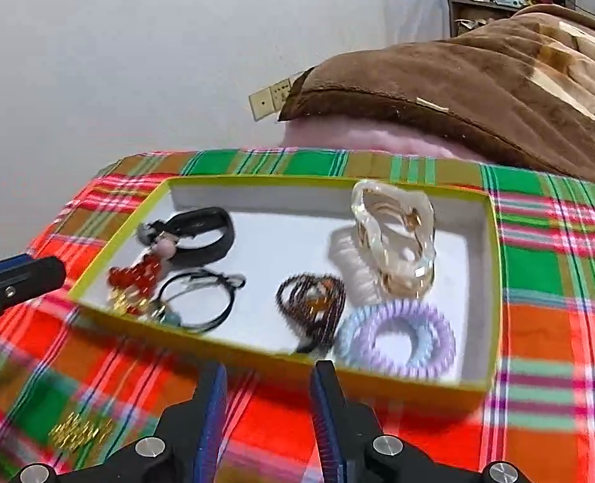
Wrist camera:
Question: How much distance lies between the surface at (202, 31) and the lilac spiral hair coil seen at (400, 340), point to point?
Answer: 102.9 cm.

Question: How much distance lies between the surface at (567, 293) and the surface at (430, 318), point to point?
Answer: 10.8 cm.

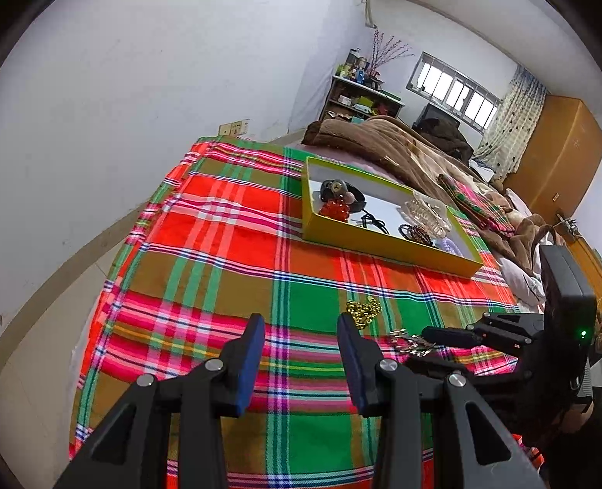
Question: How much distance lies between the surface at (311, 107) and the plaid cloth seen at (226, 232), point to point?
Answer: 205.9 cm.

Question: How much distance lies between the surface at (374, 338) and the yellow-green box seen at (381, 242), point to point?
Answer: 10.4 cm.

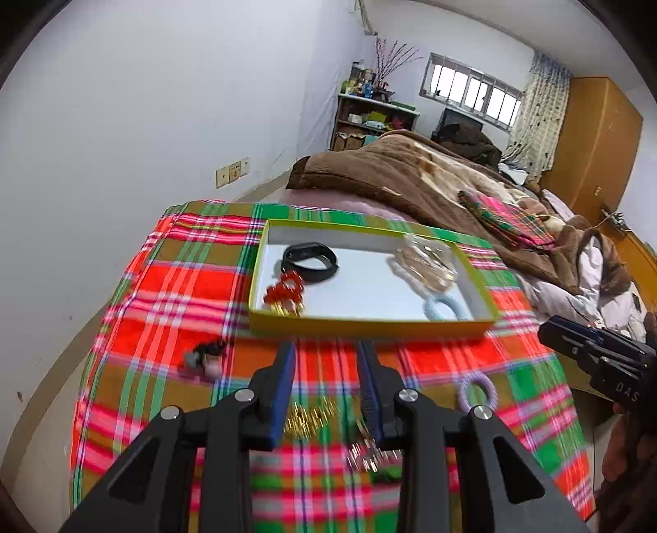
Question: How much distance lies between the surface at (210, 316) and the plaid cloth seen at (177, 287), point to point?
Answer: 5.9 cm.

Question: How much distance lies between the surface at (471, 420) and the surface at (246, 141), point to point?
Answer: 133.4 cm.

